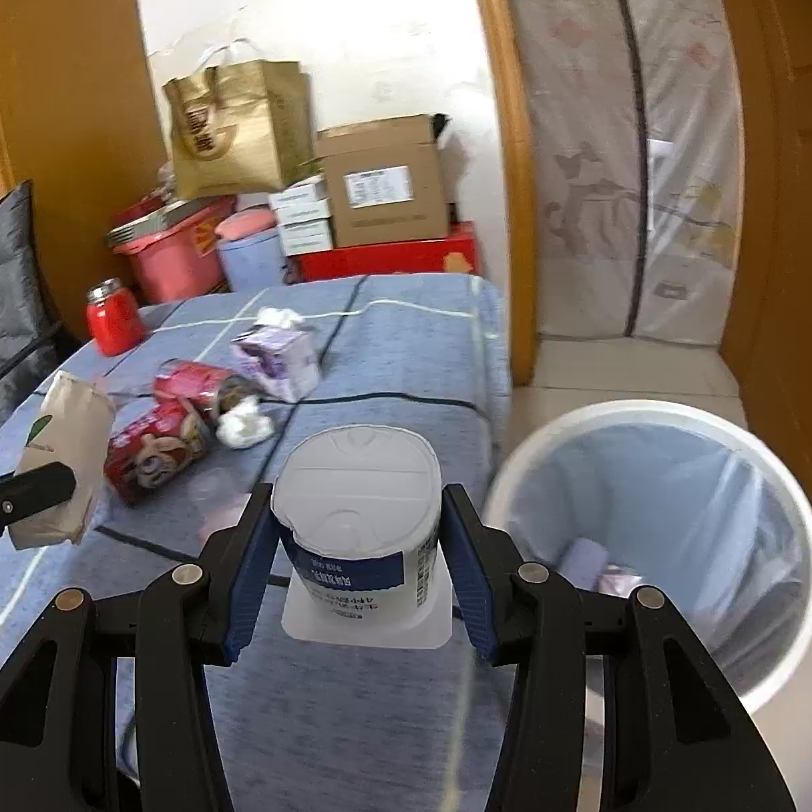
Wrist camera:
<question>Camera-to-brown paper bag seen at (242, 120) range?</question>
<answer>27.3 inches</answer>
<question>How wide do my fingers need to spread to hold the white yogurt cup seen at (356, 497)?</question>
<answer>1.6 inches</answer>
